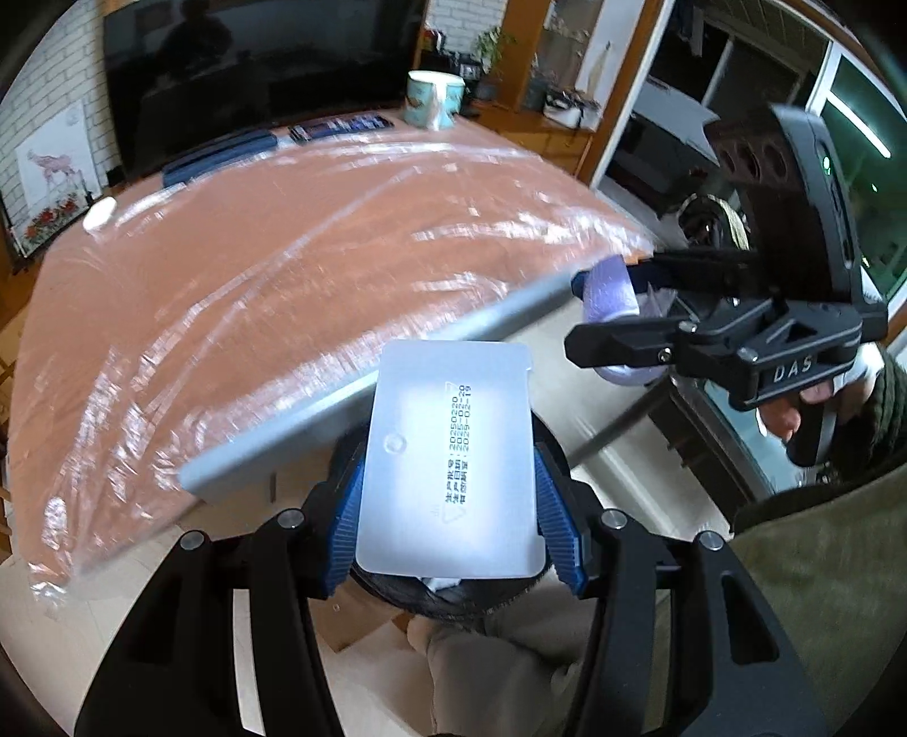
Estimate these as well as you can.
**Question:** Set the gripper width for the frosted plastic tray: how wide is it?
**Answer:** 2.0 in

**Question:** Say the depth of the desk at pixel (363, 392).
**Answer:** 6.6 in

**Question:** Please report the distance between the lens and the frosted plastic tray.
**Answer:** 4.0 in

